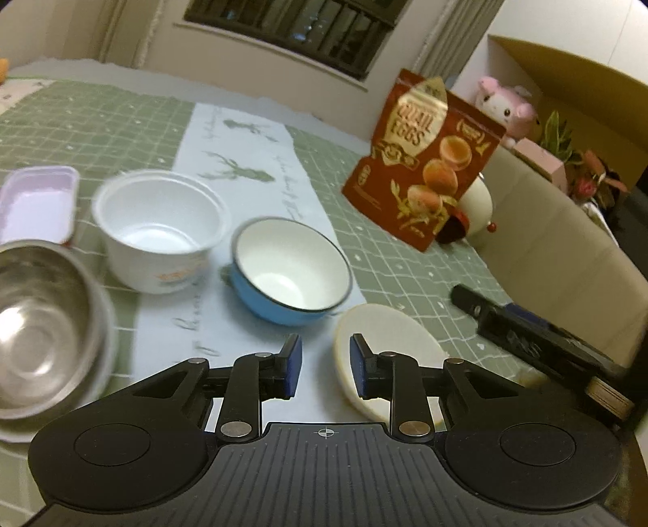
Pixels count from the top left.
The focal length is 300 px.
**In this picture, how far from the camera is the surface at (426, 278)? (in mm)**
Around 583 millimeters.

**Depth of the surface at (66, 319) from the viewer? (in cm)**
Around 19.8 centimeters.

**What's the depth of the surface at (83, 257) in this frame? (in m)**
Around 0.264 meters.

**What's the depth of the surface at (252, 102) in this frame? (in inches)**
Around 40.5 inches.

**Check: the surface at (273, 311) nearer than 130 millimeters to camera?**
No.

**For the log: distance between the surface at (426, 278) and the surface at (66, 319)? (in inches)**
Around 23.0 inches.

